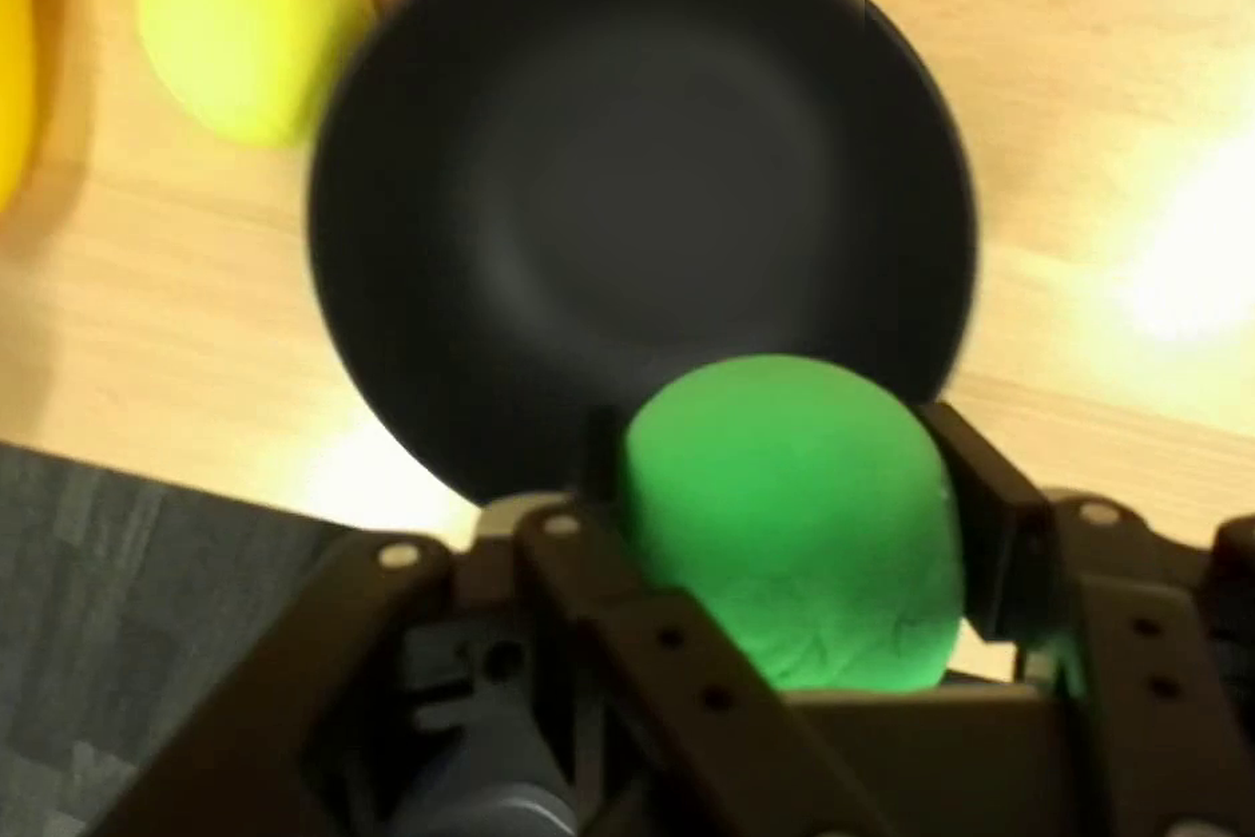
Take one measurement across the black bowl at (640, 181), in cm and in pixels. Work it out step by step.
True size ~ 17.5 cm
Edges: (313, 267), (949, 118)
Size in the image = sqrt((949 - 313)**2 + (267 - 118)**2) = 653 px
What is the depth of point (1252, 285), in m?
0.294
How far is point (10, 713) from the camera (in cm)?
167.0
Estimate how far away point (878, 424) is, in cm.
14.1
